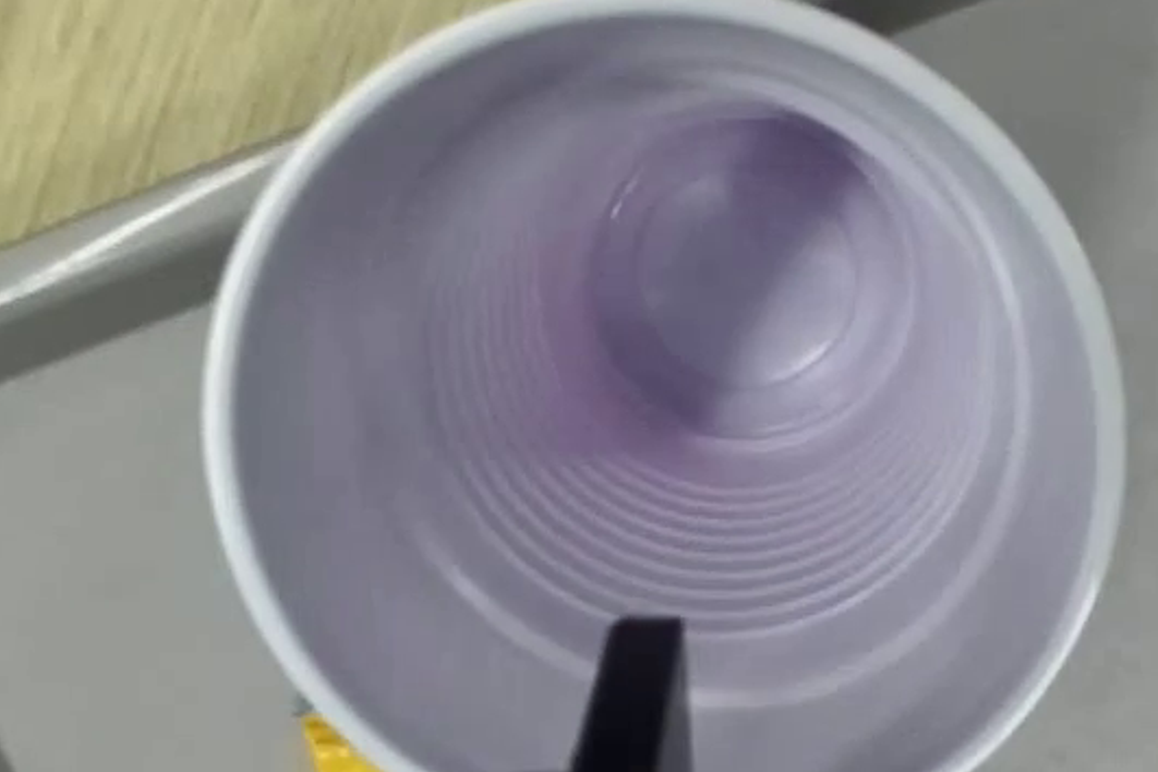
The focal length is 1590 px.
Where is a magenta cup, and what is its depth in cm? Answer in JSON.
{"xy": [661, 334], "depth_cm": 27.6}
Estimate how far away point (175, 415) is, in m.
0.284
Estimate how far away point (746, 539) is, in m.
0.242
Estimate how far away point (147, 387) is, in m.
0.283
